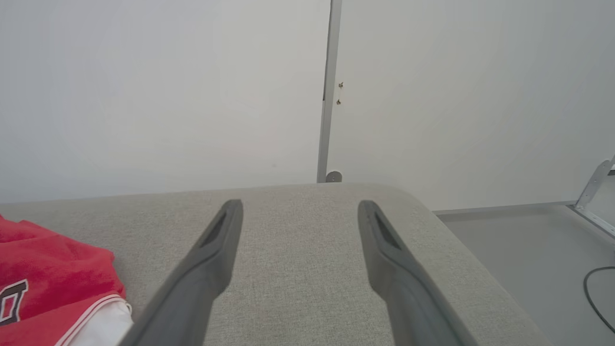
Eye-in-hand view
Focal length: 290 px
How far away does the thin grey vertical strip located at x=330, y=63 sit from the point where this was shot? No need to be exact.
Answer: About 562 mm.
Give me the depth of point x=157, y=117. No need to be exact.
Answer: About 539 mm.
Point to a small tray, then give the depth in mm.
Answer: Small tray not visible.
